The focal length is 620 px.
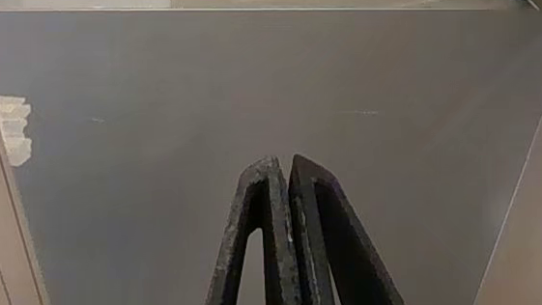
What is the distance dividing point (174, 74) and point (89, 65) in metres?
0.09

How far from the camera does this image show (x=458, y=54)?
0.66 meters

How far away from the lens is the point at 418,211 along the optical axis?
30.89 inches

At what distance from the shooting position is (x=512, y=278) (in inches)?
38.69

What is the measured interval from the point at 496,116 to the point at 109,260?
50.3cm

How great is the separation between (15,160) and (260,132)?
283 mm

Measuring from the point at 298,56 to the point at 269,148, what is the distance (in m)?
0.11

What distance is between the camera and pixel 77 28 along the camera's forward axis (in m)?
0.62

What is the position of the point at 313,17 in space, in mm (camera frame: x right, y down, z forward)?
(41, -131, 628)

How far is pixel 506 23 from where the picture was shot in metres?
0.65

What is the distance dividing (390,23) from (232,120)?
19.2cm

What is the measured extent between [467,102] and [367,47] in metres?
0.13

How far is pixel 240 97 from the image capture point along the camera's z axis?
674 millimetres

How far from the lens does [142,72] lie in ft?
2.14

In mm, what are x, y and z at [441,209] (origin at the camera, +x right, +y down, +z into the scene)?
(210, 72, 785)

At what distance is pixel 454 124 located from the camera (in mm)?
711

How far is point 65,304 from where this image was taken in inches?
33.65

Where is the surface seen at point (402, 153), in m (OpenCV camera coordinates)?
(0.150, 0.002, 0.730)
